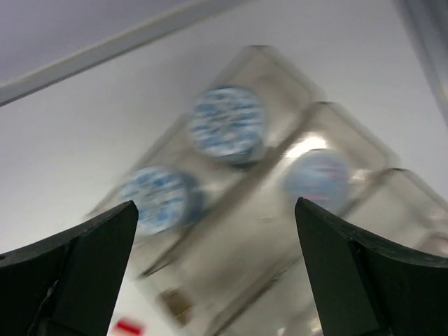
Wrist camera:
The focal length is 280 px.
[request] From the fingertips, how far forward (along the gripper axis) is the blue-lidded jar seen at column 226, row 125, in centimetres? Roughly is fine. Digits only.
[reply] 10
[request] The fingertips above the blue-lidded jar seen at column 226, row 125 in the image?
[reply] no
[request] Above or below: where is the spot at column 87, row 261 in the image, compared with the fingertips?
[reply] below
